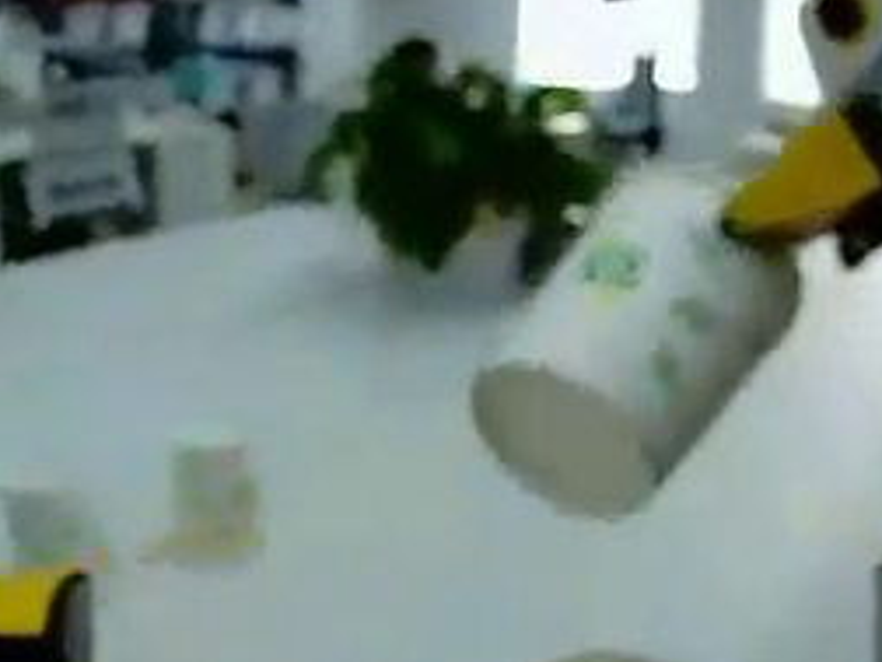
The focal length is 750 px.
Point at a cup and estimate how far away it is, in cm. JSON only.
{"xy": [656, 316], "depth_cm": 17.5}
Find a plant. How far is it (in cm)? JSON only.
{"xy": [453, 152], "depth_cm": 80.4}
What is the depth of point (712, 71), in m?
5.123
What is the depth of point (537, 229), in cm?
91.4
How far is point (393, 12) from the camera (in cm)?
644.4
